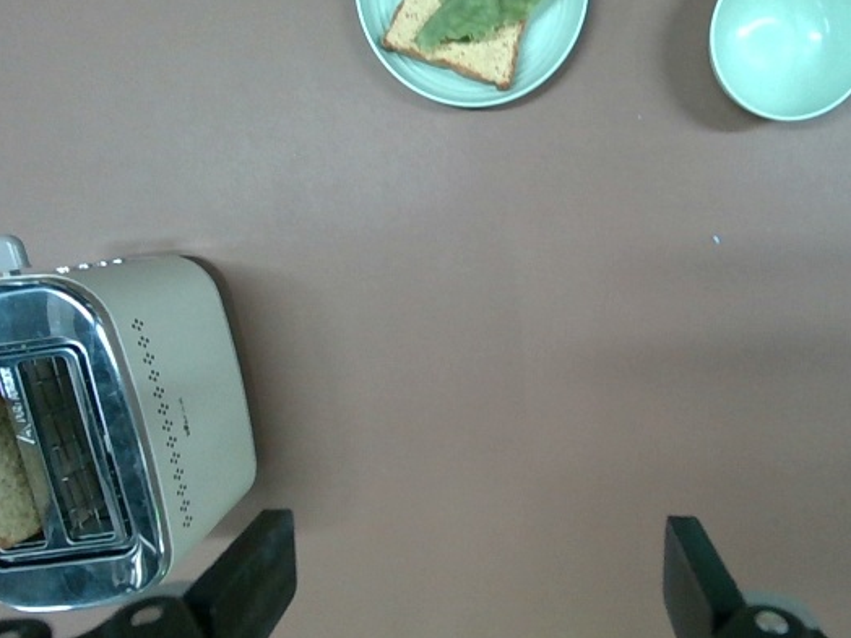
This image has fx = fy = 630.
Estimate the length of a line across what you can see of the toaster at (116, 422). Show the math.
Physical size ≈ 18.6 cm
Opposite edges: (12, 422), (249, 422)
Size in pixels = 249 − 12 = 237 px
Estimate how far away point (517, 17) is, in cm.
53.8
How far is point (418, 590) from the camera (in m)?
0.657
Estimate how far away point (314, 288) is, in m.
0.603
